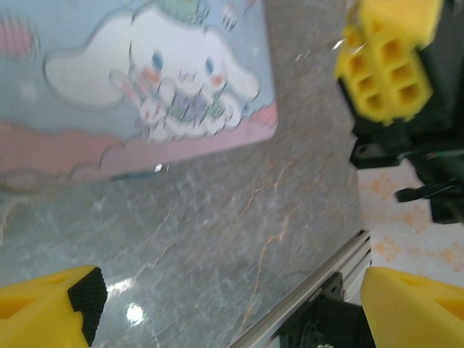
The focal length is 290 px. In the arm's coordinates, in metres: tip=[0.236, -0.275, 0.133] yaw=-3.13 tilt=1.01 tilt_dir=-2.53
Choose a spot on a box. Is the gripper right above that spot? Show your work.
Box: at (138, 80)
Where the gripper would land: (73, 241)
Offset right in the picture ≈ -0.006 m, after correcting for the viewing angle (in raw pixels, the point is right of the landing spot)
Offset up in the picture ≈ 0.076 m
Picture right, in the arm's axes = (cos(yaw), sin(yaw)) = (cos(-3.13), sin(-3.13)) = (-1.000, -0.012)
Picture up, in the arm's axes = (-sin(yaw), cos(yaw)) = (0.012, -1.000)
Move = offset right × picture right + offset up × picture up = -0.006 × (-1.000, -0.012) + 0.076 × (0.012, -1.000) = (0.007, -0.076) m
New position = tip + move = (0.236, -0.275) + (0.007, -0.076) = (0.243, -0.351) m
Length of the move = √(0.007² + (-0.076)²) = 0.076 m
Lined up (within 0.02 m)? 0.076 ≥ 0.02, so no
